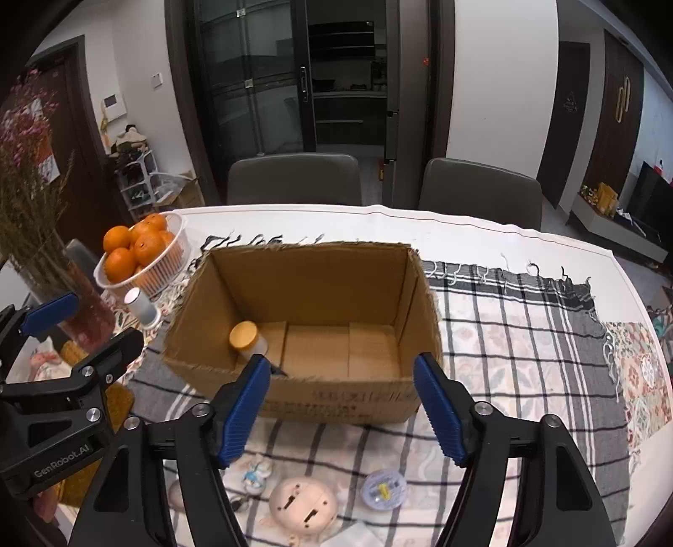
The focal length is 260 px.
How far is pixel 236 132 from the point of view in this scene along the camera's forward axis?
1.32 m

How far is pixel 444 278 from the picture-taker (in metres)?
0.43

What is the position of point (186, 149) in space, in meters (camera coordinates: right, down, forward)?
(-1.006, -0.919, 1.299)

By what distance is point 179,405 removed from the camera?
290 mm

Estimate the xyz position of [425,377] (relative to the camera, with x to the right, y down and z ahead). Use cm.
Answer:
(3.6, 3.7, 10.1)

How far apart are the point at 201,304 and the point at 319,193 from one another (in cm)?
45.4

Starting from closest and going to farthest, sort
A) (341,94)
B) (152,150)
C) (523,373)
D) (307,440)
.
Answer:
(307,440), (523,373), (152,150), (341,94)

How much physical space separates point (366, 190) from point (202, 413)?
2346mm

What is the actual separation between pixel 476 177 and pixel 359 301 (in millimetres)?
511

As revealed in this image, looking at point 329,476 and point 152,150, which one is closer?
point 329,476

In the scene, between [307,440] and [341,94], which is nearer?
[307,440]

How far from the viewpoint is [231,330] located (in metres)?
0.32

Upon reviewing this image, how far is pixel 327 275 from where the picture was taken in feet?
0.97

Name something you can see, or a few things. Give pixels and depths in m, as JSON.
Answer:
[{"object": "cardboard box", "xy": [320, 400], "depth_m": 0.198}, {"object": "table", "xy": [484, 227], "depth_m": 0.535}, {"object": "pink round gadget", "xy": [304, 503], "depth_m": 0.191}]

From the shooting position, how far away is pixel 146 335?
37.1cm

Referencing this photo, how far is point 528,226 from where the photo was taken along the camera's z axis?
57.2 cm

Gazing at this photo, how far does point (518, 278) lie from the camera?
1.390ft

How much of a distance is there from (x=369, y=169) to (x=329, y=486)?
2788 mm
